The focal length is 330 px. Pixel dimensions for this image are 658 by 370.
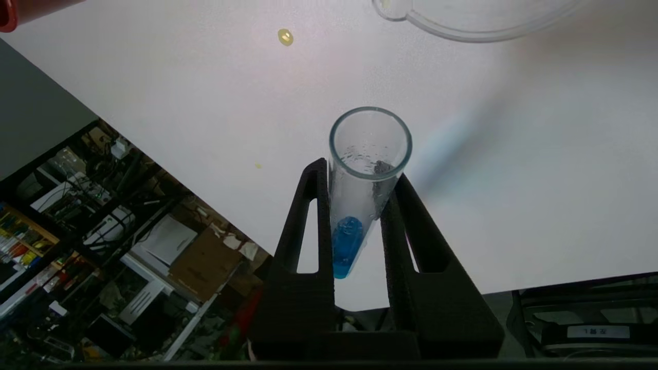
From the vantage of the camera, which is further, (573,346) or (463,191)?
(573,346)

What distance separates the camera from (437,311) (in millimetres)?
71

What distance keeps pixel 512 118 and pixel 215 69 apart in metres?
0.211

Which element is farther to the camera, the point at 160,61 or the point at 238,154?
the point at 238,154

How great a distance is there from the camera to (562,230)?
0.209 metres

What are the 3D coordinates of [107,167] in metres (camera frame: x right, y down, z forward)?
(-1.677, -0.114, 2.531)

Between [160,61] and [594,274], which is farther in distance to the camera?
[160,61]

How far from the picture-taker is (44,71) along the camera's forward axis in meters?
0.399

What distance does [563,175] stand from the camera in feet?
0.606

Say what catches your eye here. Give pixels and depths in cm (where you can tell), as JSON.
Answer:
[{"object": "table", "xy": [514, 154], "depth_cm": 19.0}, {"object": "beaker", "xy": [478, 25]}]

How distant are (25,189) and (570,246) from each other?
11.458 ft

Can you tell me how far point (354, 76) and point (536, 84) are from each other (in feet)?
0.322

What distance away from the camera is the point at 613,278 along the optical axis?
8.57 inches

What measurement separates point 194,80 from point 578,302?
35.3cm

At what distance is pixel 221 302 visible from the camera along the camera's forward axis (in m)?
3.240

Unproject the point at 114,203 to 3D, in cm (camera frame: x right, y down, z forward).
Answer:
(-80.2, 7.9, 125.2)

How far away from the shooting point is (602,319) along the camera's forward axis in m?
0.246

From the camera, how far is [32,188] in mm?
2637
